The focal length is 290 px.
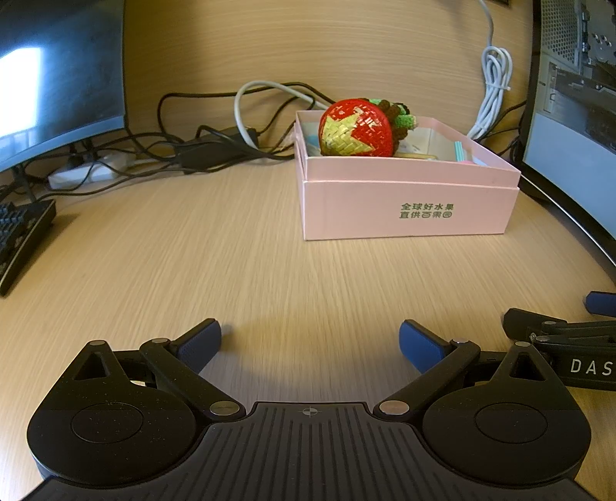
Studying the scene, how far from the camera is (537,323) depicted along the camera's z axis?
0.121 meters

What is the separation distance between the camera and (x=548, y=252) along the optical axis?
0.218 metres

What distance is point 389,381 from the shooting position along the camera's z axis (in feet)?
0.437

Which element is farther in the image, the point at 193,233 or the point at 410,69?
the point at 410,69

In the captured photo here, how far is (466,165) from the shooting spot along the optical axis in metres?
0.193

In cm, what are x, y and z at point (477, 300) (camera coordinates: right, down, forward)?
(11.7, 3.2, 17.5)

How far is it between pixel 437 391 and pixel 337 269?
13.8cm

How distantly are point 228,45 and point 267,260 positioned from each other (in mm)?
327

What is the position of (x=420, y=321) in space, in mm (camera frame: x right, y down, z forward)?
(68, 41, 164)

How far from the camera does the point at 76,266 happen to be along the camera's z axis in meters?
0.199

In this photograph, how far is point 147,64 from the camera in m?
0.311

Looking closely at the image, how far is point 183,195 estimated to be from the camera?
296 mm

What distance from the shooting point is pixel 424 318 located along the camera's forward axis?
16.5 centimetres

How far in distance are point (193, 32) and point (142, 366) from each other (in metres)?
0.428

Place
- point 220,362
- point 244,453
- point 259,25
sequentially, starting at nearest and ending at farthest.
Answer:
1. point 244,453
2. point 220,362
3. point 259,25

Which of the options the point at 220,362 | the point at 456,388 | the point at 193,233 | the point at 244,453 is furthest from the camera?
the point at 193,233

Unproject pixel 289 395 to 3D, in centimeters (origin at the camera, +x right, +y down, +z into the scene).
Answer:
(-1.0, 6.9, 12.8)

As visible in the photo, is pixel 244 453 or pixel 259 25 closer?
pixel 244 453

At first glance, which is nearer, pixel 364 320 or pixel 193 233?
pixel 364 320

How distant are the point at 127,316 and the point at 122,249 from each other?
0.087 m

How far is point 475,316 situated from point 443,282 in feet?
0.117

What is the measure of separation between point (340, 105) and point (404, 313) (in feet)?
0.581

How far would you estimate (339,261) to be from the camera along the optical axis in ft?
0.679
